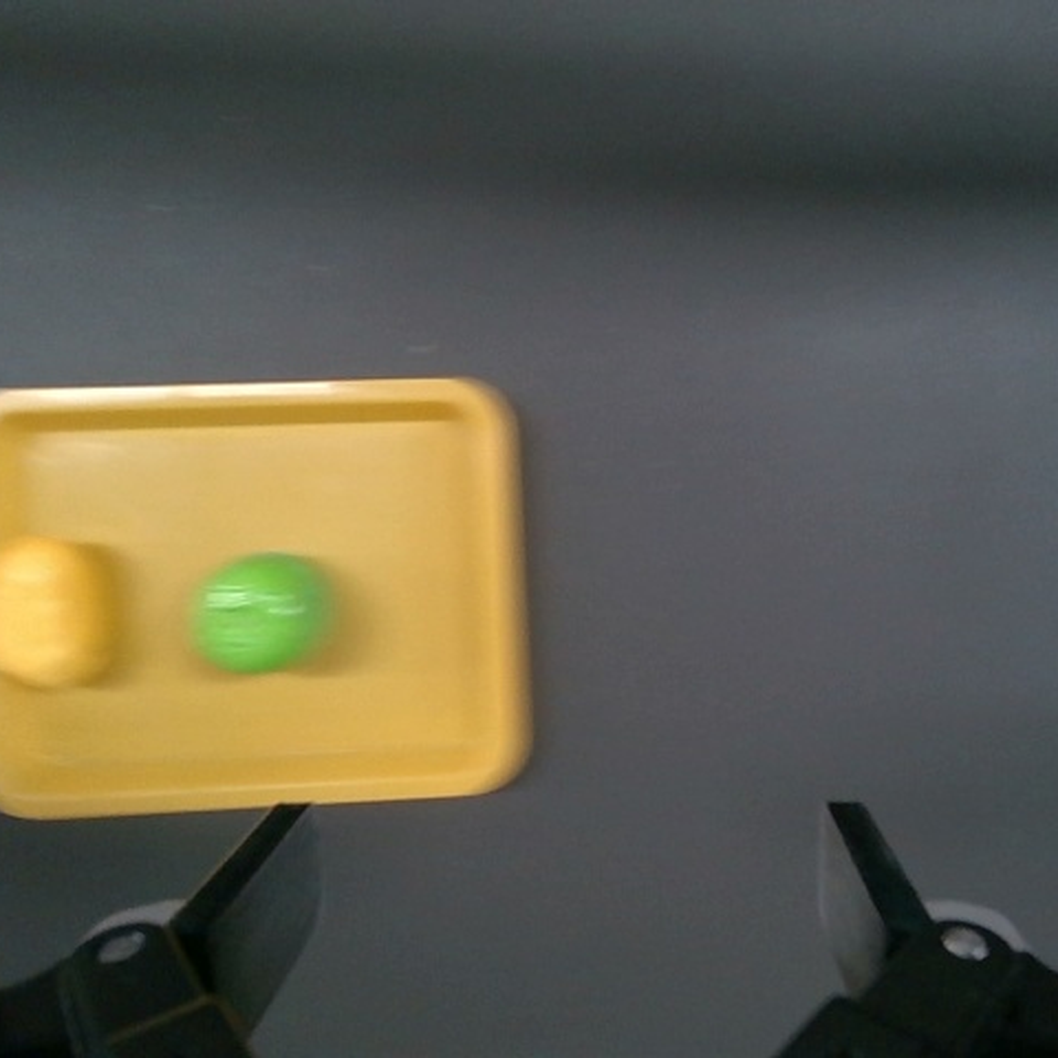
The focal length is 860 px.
width (the apple) (millimetres): 80
the tray z-depth (millimetres): 559
the potato observed depth (millimetres): 500
